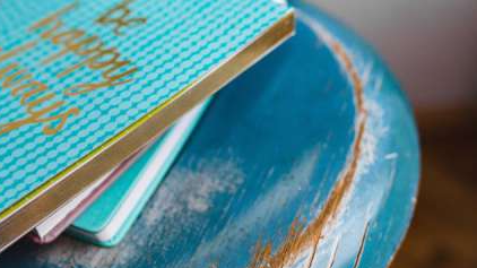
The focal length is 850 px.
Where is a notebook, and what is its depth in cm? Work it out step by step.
Position in the image: (120, 191)
Edge pixels: (43, 243), (208, 101)
Span in the image = sqrt((208 - 43)^2 + (243 - 101)^2) = 218 px
Actual span ≈ 10.5 cm
Distance from the camera = focal length * actual span / span in the image = 850 * 10.5 / 218 = 40.9 cm
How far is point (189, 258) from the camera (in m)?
0.395
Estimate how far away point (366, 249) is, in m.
0.396
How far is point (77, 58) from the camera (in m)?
0.414
